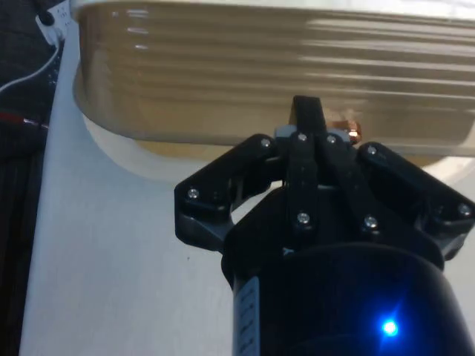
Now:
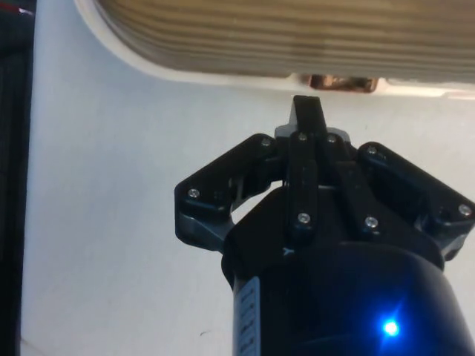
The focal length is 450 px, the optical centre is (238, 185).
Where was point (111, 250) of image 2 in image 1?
[103, 334]
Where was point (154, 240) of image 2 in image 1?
[143, 323]
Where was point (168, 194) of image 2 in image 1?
[157, 279]
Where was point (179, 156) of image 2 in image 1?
[168, 243]
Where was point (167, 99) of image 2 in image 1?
[158, 195]
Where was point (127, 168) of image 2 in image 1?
[121, 256]
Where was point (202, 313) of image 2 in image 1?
out of view
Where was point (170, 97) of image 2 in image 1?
[160, 193]
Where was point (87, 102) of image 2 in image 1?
[89, 199]
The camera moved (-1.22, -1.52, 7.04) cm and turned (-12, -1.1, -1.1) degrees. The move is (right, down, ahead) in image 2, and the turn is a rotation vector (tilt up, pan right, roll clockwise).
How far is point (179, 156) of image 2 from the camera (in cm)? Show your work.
In image 1: (168, 243)
Lens distortion: small
Corrected for the turn = (168, 243) rotated by (12, 1.1, 1.1) degrees = (177, 147)
Parallax in y = 147 - 156 = -9 px, too small to triangulate
Depth by eye ≈ 47.7 cm
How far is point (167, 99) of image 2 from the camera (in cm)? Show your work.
In image 1: (158, 195)
Lens distortion: small
Corrected for the turn = (158, 195) rotated by (12, 1.1, 1.1) degrees = (166, 98)
Parallax in x = 166 - 167 = -1 px, too small to triangulate
Depth by eye ≈ 45.5 cm
